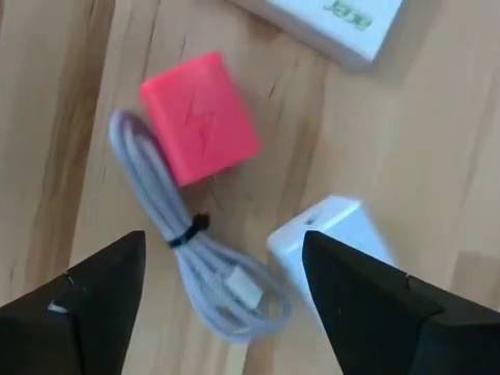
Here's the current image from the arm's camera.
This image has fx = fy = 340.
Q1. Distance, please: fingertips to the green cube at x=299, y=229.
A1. Not in view.

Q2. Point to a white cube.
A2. x=355, y=229

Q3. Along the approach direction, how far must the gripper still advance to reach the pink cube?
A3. Roughly 2.1 cm.

